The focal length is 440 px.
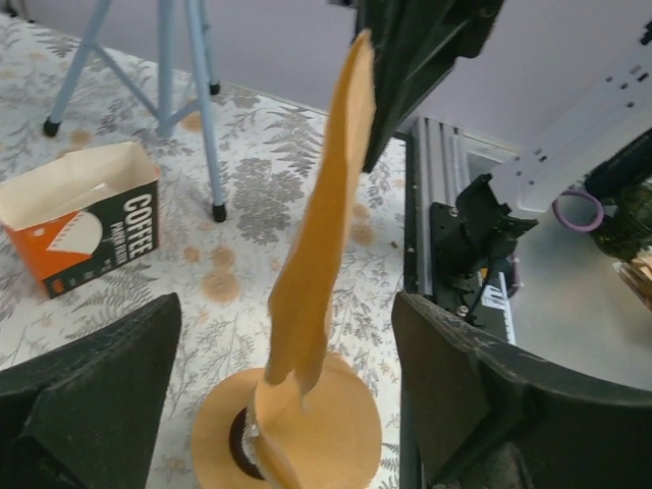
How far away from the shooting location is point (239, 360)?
1.567 ft

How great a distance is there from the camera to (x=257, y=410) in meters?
0.274

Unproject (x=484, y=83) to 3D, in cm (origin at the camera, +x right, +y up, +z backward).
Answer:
(27.2, 27.9, -77.9)

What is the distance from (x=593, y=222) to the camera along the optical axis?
0.638m

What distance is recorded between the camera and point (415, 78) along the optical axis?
0.197 meters

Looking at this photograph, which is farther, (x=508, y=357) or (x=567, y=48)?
(x=567, y=48)

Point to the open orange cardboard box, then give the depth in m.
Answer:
[77,229], 0.395 m

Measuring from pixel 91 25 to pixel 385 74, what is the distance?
435 mm

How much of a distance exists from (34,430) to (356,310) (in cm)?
50.9

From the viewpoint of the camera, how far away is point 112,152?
16.74 inches

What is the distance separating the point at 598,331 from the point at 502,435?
0.703 m

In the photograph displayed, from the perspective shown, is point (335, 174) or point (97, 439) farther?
point (335, 174)

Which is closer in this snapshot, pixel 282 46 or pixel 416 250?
pixel 416 250

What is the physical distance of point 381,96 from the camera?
0.171 metres

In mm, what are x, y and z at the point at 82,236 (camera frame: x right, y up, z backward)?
(-237, 7, -406)

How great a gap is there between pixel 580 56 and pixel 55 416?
0.862 m

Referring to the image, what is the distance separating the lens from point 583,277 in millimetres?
721

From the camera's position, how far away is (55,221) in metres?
0.367
